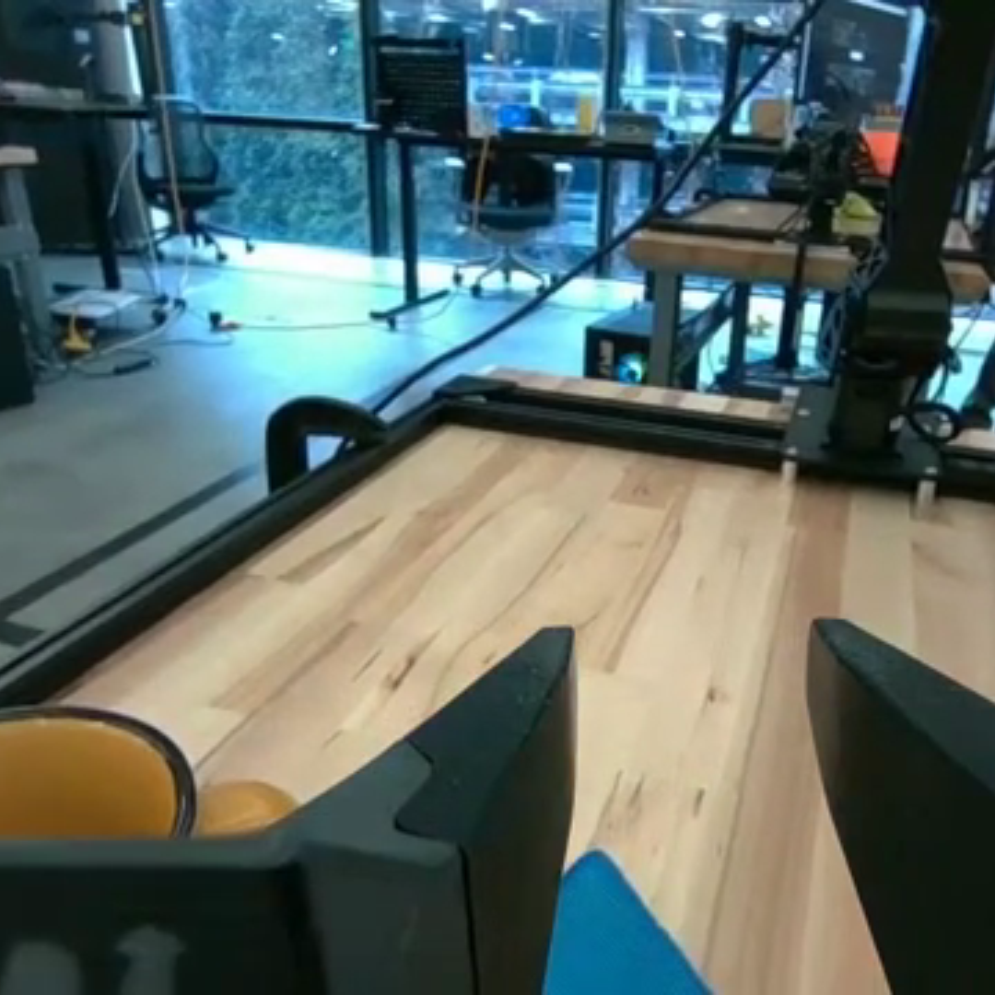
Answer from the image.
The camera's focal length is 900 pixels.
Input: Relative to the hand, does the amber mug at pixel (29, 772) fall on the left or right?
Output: Left.
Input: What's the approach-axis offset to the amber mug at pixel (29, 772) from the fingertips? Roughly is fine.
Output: 13 cm.
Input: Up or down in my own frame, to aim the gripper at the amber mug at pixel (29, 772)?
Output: Down.
